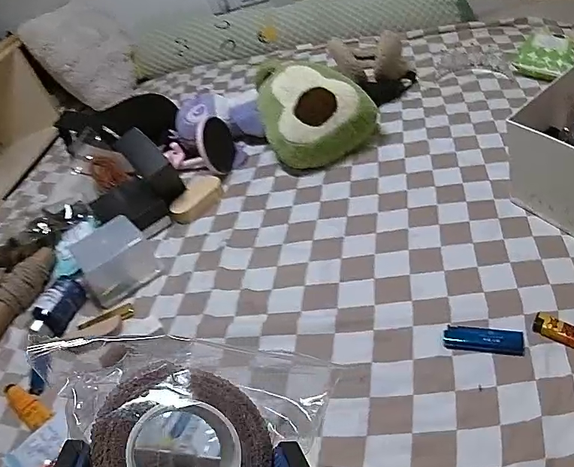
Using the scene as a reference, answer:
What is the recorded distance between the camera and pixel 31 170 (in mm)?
978

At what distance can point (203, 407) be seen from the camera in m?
0.109

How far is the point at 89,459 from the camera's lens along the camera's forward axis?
3.88 inches

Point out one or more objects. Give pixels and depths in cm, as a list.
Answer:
- checked bed (404,268): 50.3 cm
- brown tape roll (179,456): 10.2 cm

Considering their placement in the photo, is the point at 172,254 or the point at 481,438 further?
the point at 172,254

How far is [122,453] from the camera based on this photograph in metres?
0.100

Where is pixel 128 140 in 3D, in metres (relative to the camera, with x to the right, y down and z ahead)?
(-0.234, -0.150, 0.677)

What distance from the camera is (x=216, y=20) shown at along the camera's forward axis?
1.186 m

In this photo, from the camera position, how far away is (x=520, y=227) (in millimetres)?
511

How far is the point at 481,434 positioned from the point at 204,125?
0.573 metres

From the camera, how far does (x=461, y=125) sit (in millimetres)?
697

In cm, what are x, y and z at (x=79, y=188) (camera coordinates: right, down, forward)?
(-35.2, -8.9, 74.7)

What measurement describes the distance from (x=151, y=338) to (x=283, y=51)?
86.2 centimetres

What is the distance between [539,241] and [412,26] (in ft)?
2.500

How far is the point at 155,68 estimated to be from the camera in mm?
1215

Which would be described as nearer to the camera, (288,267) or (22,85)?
(288,267)

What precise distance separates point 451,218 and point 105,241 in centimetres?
44.6

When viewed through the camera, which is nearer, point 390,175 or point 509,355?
point 509,355
